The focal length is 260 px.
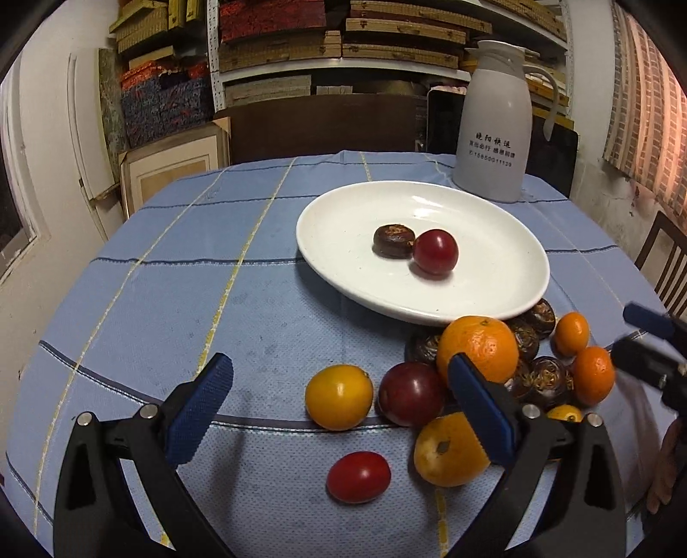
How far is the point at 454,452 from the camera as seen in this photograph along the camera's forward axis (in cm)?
9.7

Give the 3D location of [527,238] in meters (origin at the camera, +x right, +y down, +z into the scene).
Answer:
(0.210, -0.050, 0.240)

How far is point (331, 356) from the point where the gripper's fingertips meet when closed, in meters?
0.053

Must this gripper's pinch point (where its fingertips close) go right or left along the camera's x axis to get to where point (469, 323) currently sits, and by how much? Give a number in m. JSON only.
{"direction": "right", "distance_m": 0.068}

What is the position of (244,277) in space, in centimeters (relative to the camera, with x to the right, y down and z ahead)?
(-9.3, -0.6, 24.8)

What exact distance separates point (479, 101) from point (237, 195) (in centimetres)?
44.4

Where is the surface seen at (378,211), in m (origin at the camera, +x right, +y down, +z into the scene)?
(0.049, -0.089, 0.322)

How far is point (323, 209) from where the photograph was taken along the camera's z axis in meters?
0.288

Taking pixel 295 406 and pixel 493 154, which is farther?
pixel 493 154

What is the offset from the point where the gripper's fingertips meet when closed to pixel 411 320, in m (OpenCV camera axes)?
(0.046, -0.011, 0.033)

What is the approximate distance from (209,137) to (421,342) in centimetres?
119.4

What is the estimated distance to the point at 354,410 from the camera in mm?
125

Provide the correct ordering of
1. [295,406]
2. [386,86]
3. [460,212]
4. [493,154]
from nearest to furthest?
[295,406] < [460,212] < [493,154] < [386,86]

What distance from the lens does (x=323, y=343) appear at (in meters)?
0.189

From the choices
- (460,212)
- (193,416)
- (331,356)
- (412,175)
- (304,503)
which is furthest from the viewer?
(412,175)

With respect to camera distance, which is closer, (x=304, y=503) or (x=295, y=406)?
(x=304, y=503)

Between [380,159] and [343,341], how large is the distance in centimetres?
47.7

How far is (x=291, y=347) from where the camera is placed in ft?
0.612

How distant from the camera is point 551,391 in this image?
0.401ft

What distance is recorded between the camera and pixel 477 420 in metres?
0.077

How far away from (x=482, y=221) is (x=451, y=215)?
0.140 ft

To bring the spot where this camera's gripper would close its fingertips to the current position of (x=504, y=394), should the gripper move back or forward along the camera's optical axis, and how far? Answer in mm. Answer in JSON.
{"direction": "back", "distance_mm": 57}

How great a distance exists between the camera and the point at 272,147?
40.10 inches

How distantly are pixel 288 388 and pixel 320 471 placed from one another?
2.34 inches

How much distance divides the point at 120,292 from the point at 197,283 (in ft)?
0.378

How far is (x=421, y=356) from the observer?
156mm

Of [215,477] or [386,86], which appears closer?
[215,477]
